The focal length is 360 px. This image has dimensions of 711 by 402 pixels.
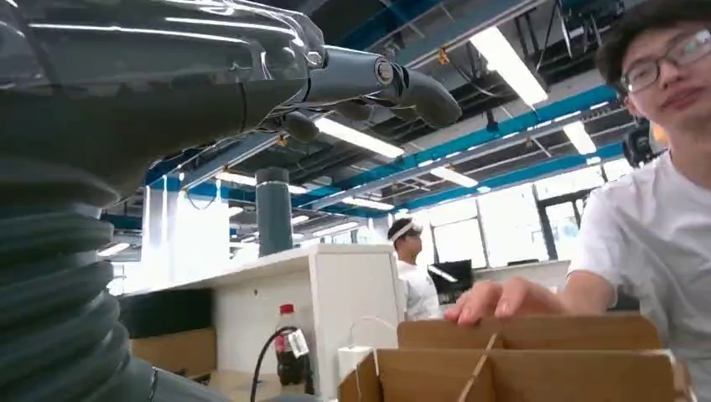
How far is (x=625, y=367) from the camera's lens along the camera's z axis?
182mm

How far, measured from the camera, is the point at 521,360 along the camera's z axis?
21.2 cm

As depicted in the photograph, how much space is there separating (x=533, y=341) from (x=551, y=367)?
0.094ft

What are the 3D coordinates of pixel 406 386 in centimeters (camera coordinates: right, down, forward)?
(3.3, 13.7, 26.6)

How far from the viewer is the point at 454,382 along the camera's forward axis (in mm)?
242

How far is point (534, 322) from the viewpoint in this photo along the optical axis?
0.763 feet

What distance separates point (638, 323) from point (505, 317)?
0.07m

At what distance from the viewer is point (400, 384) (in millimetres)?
270

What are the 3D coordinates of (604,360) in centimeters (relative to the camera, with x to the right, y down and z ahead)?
(12.9, 8.4, 18.8)

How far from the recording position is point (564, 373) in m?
0.20

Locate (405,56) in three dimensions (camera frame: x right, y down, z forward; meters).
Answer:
(0.317, -1.061, 2.592)

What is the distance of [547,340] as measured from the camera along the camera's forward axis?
0.23 m

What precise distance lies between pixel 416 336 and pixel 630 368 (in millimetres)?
144

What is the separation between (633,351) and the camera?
7.25 inches

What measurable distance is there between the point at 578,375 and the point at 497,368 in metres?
0.04

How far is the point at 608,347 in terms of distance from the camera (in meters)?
0.20

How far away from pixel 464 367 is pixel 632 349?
0.314 feet
